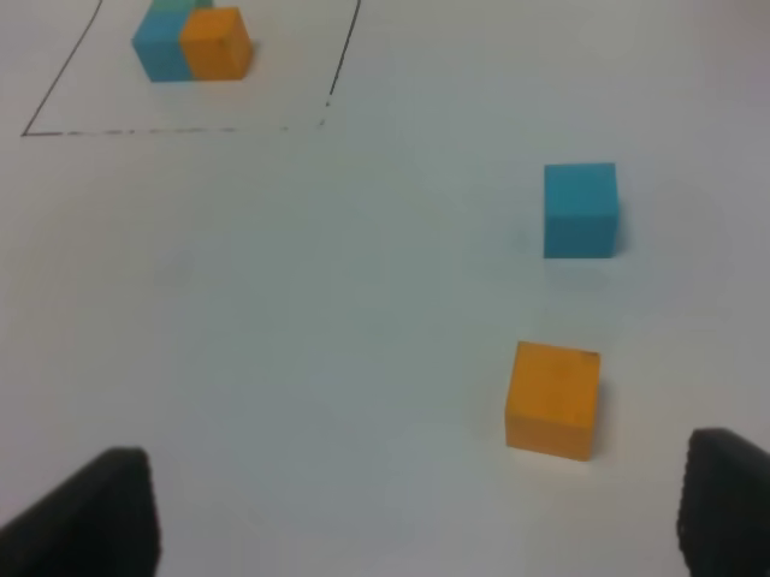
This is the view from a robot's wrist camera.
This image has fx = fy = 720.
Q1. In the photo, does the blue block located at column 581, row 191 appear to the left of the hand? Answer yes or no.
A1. no

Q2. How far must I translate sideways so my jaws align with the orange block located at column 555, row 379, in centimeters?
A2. I'd say 8.0 centimeters to the right.

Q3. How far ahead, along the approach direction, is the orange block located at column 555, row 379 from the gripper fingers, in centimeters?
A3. That'd be 21.0 centimeters.

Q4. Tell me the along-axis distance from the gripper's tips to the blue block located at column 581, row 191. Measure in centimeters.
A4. 30.8 centimeters ahead.

